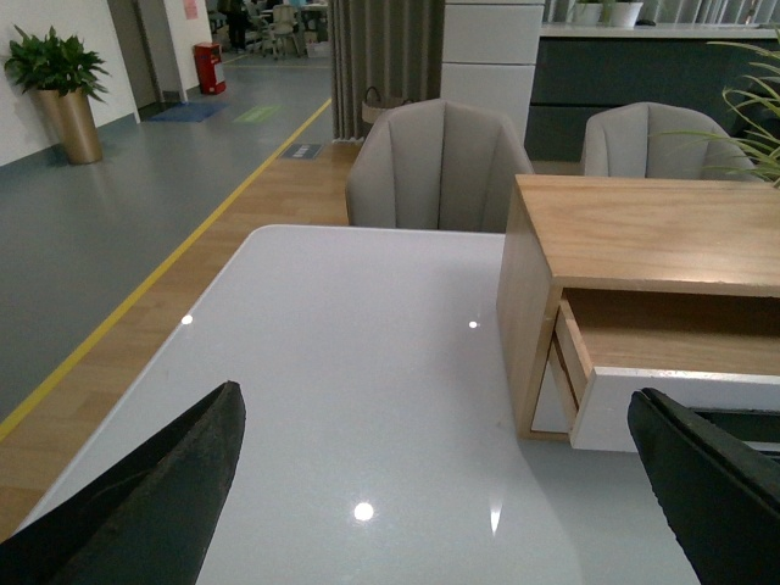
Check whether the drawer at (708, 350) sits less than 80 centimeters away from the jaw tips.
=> yes
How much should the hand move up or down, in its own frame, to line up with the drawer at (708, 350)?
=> 18.2 centimeters down
